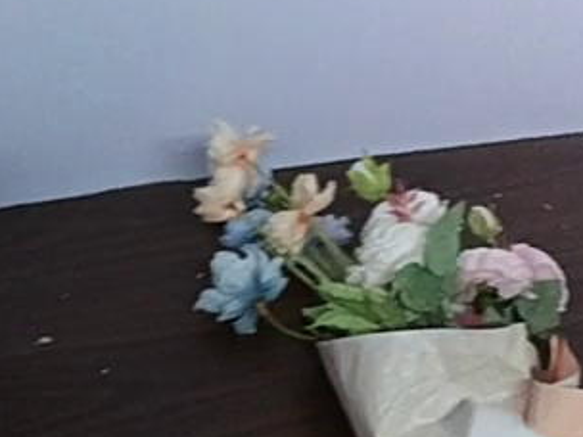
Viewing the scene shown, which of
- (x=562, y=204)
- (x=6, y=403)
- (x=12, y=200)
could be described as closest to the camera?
(x=6, y=403)

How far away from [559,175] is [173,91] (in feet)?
1.50

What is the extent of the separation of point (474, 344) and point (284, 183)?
0.34 metres

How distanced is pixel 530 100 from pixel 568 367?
0.48 metres

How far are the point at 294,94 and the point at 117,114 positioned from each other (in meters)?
0.18

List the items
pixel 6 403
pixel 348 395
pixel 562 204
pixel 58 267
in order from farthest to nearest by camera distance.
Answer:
pixel 562 204, pixel 58 267, pixel 6 403, pixel 348 395

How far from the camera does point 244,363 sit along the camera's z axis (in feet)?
1.50

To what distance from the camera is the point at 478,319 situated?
0.45m

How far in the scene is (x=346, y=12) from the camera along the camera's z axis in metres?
0.60

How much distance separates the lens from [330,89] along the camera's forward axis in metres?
0.65

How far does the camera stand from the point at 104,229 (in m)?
0.56

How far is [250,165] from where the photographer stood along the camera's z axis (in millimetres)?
547

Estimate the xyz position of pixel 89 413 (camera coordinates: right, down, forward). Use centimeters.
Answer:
(-13.4, 13.1, 40.4)

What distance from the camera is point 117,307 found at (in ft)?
1.59

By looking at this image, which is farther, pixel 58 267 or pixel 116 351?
pixel 58 267

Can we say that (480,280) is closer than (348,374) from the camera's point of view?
No

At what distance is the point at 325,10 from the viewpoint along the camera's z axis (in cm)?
59.4

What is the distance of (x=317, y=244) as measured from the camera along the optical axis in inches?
20.42

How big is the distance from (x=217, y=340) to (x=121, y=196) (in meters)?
0.20

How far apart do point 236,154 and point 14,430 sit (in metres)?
0.29

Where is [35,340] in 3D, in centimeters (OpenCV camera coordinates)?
(-18.9, 9.1, 44.6)

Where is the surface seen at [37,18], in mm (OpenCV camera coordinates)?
(-212, -169, 495)
